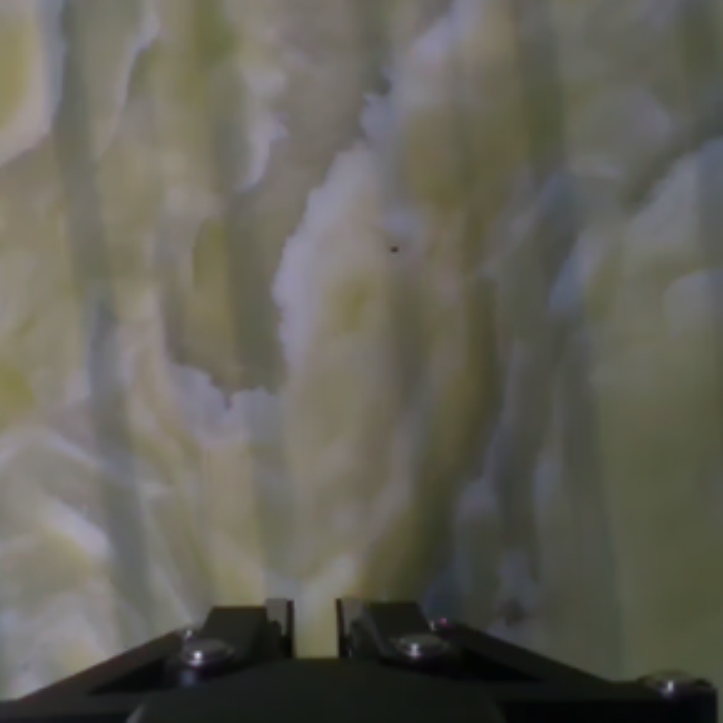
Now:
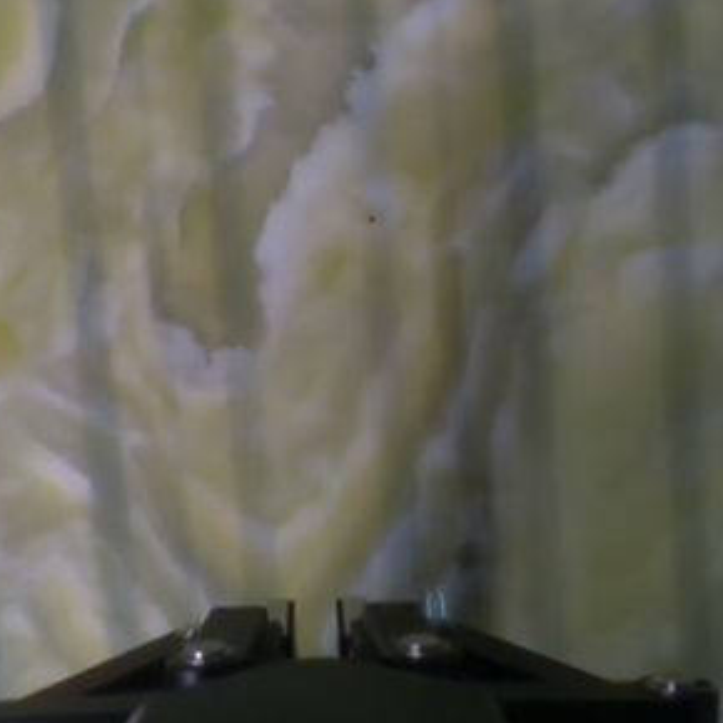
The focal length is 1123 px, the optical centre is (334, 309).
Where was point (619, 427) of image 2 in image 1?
[672, 467]
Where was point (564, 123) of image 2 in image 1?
[595, 141]
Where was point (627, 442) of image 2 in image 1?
[682, 483]
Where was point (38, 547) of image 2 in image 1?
[54, 608]
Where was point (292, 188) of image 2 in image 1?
[309, 220]
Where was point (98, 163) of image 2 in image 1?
[108, 202]
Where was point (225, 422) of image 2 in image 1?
[246, 470]
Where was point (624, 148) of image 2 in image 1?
[662, 165]
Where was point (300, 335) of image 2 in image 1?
[322, 375]
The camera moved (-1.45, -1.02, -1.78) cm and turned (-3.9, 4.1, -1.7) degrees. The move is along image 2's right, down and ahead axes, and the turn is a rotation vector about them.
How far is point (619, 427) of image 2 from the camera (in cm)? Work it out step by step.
Same point in image 1: (672, 467)
Lens distortion: small
Corrected for the turn = (672, 467) rotated by (3.9, -4.1, 1.7) degrees = (580, 396)
Shift in x = 580 - 619 = -39 px
Pixels from centre = 580 - 334 = 246 px
Depth = (focal length * move right - pixels from centre * move ahead) / shift = (1123 * (-1.45) - 246 * (-1.78)) / (-39) = (-1628.35 - (-437.88)) / (-39) = -1190.47 / (-39) = 30.5 cm
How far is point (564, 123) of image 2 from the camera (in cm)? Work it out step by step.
Same point in image 1: (595, 141)
Lens distortion: small
Corrected for the turn = (595, 141) rotated by (3.9, -4.1, 1.7) degrees = (520, 72)
Shift in y = 72 - 123 = -51 px
Pixels from centre = 72 - 309 = -237 px
Depth = (focal length * move down - pixels from centre * move ahead) / shift = (1123 * (-1.02) - (-237) * (-1.78)) / (-51) = (-1145.46 - 421.86) / (-51) = -1567.32 / (-51) = 30.7 cm
